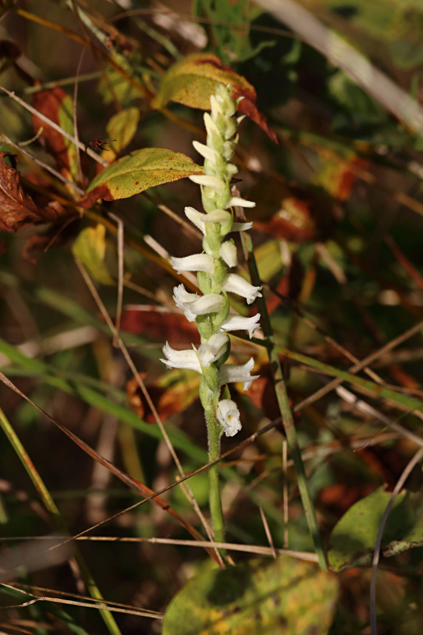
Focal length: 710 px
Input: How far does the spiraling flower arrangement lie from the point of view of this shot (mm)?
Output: The spiraling flower arrangement sits about 187 mm away.
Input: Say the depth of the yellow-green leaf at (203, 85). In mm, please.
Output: Looks like 230 mm.
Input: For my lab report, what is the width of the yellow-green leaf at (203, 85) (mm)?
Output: Maybe 17 mm.
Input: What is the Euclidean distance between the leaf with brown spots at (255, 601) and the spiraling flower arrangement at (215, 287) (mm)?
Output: I get 95 mm.
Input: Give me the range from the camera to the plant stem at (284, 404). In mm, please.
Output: Approximately 227 mm.
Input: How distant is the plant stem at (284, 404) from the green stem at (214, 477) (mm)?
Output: Around 35 mm, point to point.
